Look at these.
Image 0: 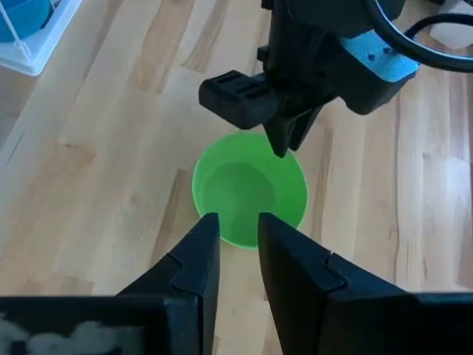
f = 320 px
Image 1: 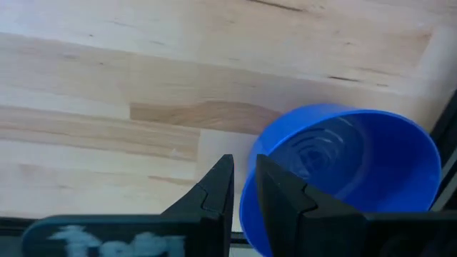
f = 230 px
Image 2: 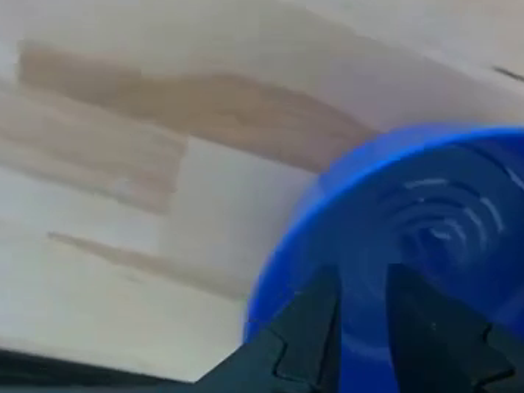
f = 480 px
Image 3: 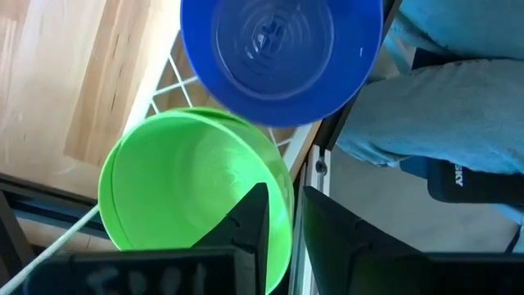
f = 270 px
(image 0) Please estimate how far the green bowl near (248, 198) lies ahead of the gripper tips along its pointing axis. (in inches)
9.1 inches

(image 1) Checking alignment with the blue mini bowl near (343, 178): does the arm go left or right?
right

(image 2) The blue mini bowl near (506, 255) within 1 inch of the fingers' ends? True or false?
false

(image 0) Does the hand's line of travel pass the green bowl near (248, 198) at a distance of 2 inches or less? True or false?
false

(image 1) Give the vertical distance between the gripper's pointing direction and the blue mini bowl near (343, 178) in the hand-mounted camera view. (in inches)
1.9 inches down

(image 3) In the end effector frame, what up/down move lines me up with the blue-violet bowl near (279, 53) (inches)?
2.2 inches up

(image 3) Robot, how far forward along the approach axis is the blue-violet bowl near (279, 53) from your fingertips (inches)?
4.4 inches

